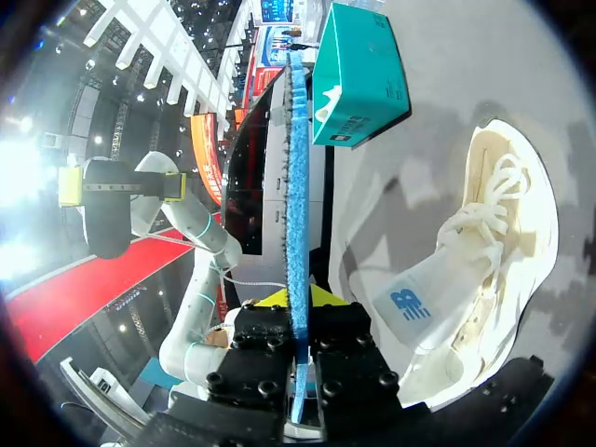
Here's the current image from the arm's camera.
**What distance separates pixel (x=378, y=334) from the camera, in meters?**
0.39m

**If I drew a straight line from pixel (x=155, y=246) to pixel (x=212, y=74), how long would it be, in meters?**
6.80m

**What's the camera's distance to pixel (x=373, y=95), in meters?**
0.28m

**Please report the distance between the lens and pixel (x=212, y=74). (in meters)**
5.91m

